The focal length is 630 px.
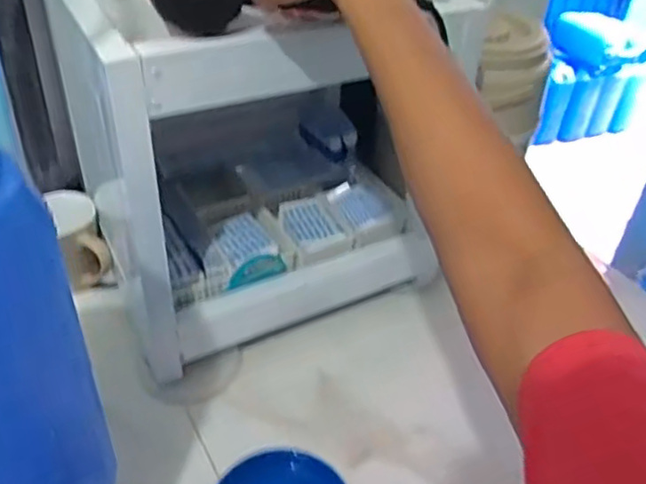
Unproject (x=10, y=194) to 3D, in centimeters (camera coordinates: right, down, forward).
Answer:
(-14.4, -2.2, 29.3)

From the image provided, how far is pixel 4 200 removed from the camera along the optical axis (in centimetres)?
28.9

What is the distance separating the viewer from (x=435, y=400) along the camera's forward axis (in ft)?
2.091

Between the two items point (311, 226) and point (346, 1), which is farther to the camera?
point (311, 226)

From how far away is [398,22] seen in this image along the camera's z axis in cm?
36.1

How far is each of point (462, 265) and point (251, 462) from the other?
0.321 meters

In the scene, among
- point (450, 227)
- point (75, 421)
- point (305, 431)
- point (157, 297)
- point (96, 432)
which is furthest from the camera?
point (305, 431)

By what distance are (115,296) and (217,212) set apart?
5.92 inches

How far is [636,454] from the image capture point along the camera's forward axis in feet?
0.754

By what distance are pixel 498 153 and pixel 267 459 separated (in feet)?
1.196

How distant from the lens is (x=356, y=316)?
702 millimetres

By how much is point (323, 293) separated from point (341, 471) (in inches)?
7.11

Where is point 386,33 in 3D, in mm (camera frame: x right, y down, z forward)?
(38, -122, 363)

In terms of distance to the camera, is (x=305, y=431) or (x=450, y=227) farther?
(x=305, y=431)

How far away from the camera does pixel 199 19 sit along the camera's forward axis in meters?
0.466

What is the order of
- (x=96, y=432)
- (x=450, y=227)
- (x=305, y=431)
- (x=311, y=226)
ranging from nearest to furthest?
1. (x=450, y=227)
2. (x=96, y=432)
3. (x=305, y=431)
4. (x=311, y=226)

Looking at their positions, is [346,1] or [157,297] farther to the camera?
[157,297]

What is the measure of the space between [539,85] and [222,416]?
0.535 metres

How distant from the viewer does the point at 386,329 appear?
683mm

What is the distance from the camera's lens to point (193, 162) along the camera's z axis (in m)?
0.823

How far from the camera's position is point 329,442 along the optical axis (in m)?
0.635

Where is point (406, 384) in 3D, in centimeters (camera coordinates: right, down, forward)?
(8.6, 14.6, 65.4)

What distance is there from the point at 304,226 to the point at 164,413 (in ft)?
0.827
